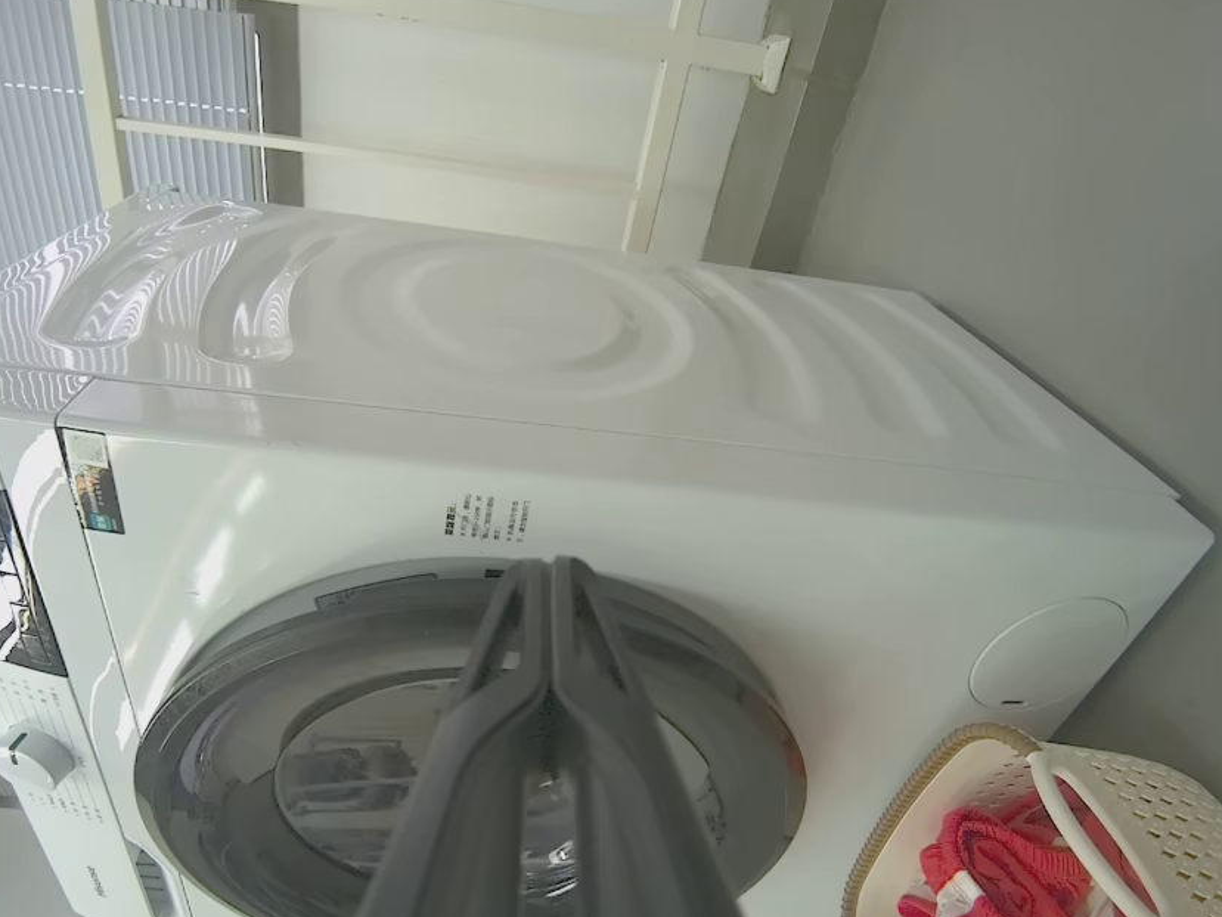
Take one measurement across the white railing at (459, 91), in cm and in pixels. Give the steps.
Real size ≈ 83.4 cm
Edge pixels: (84, 91), (682, 91)
Apparent size = 682 - 84 = 598 px
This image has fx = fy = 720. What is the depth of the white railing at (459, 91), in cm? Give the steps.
Depth = focal length × real size / apparent size = 720 × 83.4 / 598 = 100.4 cm
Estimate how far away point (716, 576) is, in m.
0.430
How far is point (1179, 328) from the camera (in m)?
0.478
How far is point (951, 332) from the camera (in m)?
0.642
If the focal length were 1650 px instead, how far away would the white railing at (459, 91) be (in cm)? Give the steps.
Depth = focal length × real size / apparent size = 1650 × 83.4 / 598 = 230.1 cm
